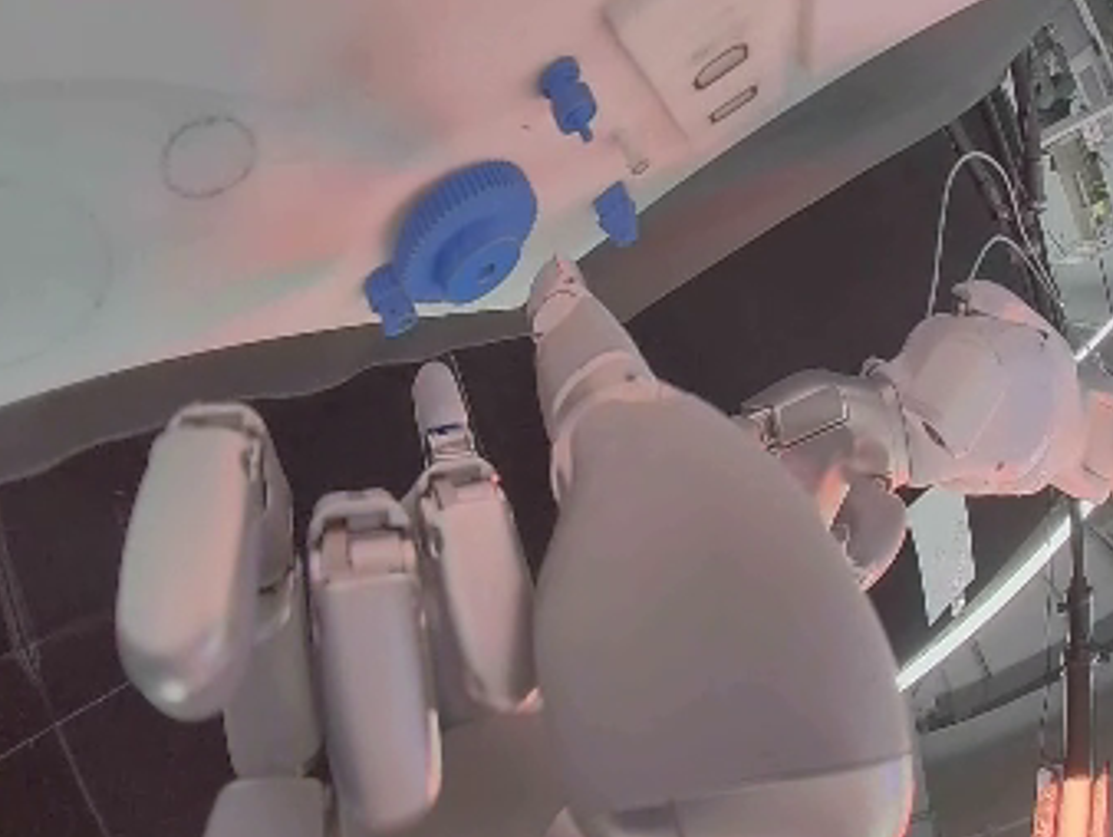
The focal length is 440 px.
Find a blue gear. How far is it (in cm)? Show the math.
Pixel: (469, 229)
Endpoints: (409, 292), (525, 176)
Span in pixels = √((525 - 409)² + (292 - 176)²) = 164 px
Actual span ≈ 5.9 cm
Depth = focal length × actual span / span in pixels = 440 × 5.9 / 164 = 15.8 cm
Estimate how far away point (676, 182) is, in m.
0.26
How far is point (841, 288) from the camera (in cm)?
63.7
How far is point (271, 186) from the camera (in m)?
0.10
